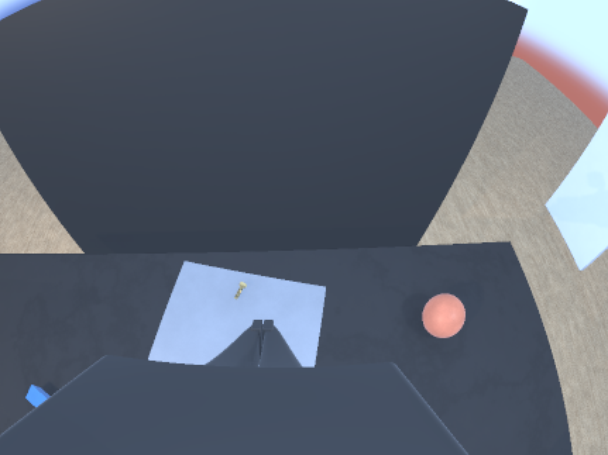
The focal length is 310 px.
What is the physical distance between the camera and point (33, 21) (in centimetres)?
32.2

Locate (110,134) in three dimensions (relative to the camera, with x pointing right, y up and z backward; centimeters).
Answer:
(-42.7, 21.2, -57.2)

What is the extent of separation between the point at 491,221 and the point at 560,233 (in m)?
0.59

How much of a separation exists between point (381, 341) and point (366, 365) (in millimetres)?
392

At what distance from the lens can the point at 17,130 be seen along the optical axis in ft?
1.61

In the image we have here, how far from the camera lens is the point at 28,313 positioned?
1.244 ft

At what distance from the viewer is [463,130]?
655 mm

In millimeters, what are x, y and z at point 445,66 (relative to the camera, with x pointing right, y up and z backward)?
(289, 325, -524)

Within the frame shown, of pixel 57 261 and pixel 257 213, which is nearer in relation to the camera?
pixel 57 261

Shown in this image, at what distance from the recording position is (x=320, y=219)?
0.88 meters

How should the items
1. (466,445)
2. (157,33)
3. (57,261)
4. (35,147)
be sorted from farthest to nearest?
(35,147) → (57,261) → (157,33) → (466,445)

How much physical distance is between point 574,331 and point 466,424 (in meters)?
1.36

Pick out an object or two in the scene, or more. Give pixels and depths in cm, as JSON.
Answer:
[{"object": "block", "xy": [37, 396], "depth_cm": 28.3}, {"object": "ball", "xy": [443, 316], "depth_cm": 38.8}]

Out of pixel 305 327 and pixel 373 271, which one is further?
pixel 373 271

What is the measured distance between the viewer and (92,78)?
45.8 cm

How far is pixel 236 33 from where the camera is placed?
0.45 metres

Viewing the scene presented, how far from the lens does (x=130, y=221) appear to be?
812 mm

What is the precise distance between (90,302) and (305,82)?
21.72 inches
